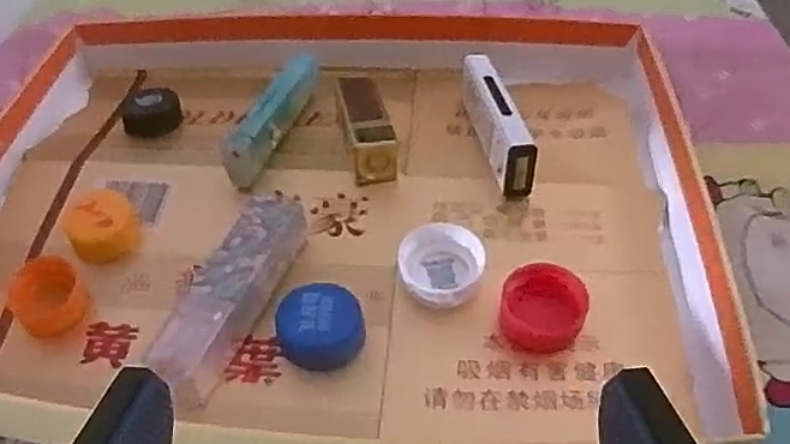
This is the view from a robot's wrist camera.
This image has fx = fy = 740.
Measure the width of the blue cap at (x=321, y=323) from the image. In mm, please. Number only. 30
Distance of the red cap at (x=540, y=306) from the lens (mm)? Number only. 251
Measure the width of the red cap at (x=540, y=306) from the image. In mm, please. Number only. 31
